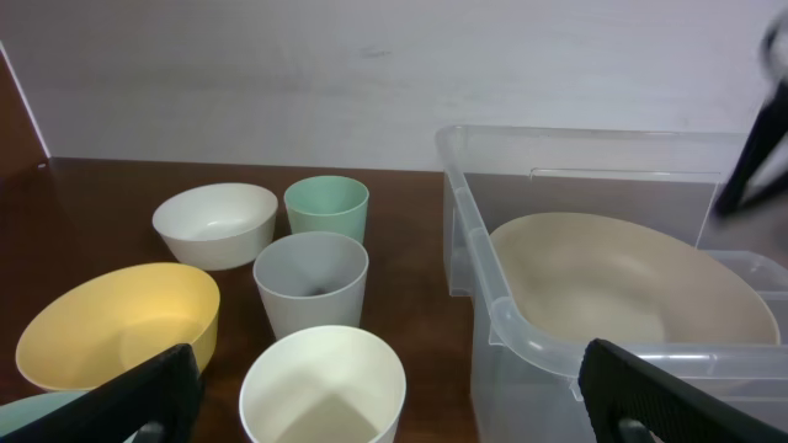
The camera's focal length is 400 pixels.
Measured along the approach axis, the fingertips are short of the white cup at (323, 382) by 9.6cm.
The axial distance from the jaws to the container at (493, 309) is 5.8cm.
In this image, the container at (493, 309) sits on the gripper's right.
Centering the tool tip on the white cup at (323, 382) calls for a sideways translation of 4.2cm left.
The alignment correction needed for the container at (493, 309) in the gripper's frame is 4.0cm right and 3.0cm down.
